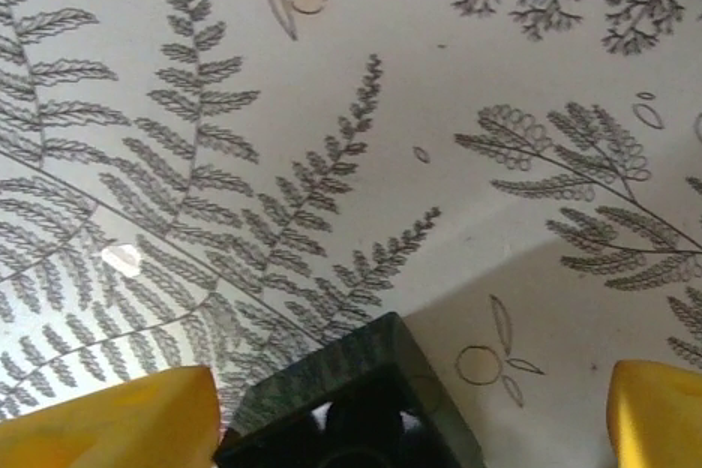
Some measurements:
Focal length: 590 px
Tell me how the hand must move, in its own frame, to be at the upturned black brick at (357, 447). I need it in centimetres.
left by 0.9 centimetres, down by 0.3 centimetres, back by 0.8 centimetres
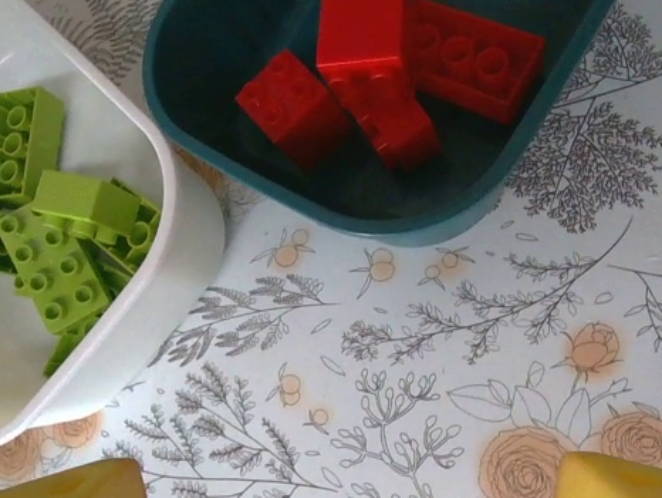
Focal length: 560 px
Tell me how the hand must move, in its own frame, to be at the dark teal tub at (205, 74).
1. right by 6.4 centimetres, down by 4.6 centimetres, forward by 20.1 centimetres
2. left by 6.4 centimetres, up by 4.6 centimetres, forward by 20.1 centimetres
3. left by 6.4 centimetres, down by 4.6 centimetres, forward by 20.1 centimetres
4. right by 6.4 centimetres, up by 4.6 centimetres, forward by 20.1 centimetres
2
